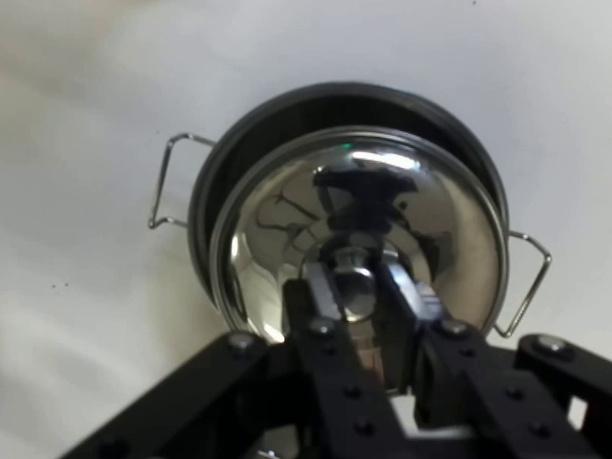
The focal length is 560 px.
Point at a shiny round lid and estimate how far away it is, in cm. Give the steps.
Position in the image: (358, 194)
Edges: (211, 241), (500, 222)
Size in pixels = √((500 - 211)² + (241 - 222)²) = 290 px
True size ≈ 9.2 cm
Depth = focal length × true size / size in pixels = 560 × 9.2 / 290 = 17.8 cm
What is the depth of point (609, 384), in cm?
10.8
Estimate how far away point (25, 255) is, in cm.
24.1
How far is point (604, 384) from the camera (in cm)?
10.8
